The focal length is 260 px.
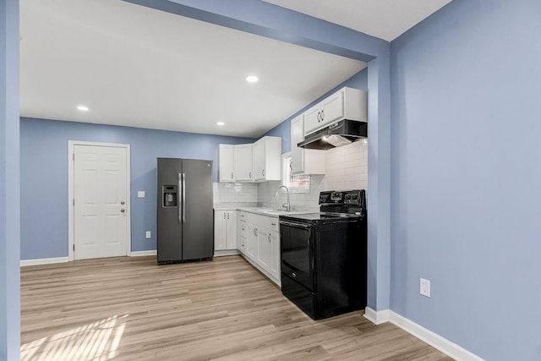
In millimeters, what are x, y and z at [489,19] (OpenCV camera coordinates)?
(1413, -1038, 1702)

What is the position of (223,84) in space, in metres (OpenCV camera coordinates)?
(-0.57, -1.17, 3.20)

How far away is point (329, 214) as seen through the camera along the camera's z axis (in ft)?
10.2

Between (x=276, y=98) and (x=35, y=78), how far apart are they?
2.85 m

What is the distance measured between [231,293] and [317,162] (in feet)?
6.58

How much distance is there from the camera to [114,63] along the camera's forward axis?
2.69 m

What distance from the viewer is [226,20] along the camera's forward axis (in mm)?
1882

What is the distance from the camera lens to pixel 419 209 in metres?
2.15

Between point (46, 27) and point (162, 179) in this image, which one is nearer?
point (46, 27)

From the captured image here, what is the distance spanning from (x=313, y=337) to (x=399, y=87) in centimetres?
229

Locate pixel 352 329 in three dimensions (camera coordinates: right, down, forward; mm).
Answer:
(707, 1289, 2281)

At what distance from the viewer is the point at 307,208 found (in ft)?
13.3

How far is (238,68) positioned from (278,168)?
2.29 m

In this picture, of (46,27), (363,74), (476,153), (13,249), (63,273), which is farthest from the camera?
(63,273)

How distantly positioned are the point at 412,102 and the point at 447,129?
1.39ft

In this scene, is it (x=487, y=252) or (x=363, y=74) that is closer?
(x=487, y=252)

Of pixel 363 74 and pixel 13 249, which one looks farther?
pixel 363 74

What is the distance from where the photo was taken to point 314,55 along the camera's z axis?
8.39 feet

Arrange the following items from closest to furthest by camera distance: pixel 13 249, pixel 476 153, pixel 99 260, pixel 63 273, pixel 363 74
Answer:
1. pixel 13 249
2. pixel 476 153
3. pixel 363 74
4. pixel 63 273
5. pixel 99 260

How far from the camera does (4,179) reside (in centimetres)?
143

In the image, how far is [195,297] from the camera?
3064 mm

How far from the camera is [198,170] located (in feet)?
15.9

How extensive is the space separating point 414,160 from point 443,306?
1136mm
